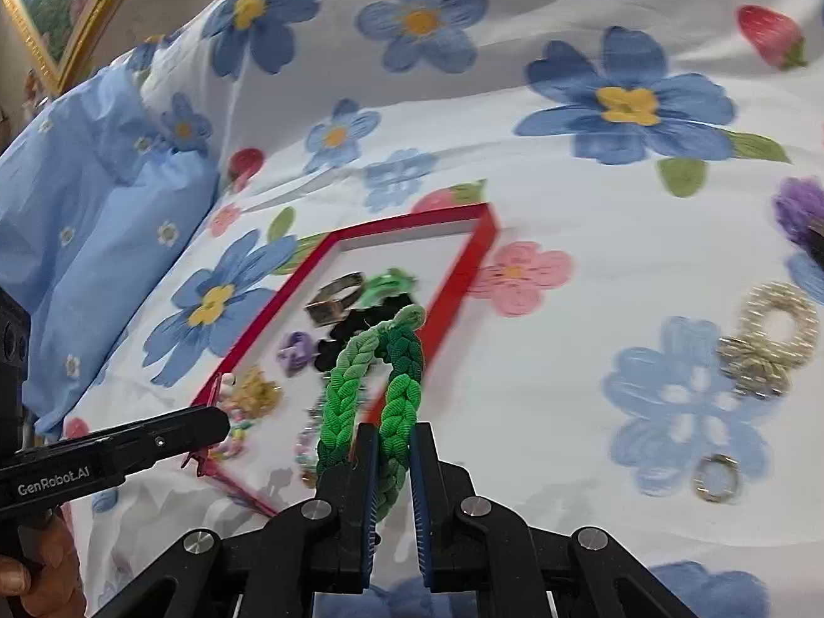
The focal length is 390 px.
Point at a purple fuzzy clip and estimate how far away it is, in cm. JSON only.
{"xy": [296, 349], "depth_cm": 33.9}
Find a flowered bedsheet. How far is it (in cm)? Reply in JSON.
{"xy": [657, 90], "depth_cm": 31.2}
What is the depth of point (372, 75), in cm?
48.0
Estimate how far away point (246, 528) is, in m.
0.19
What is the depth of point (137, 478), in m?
0.25
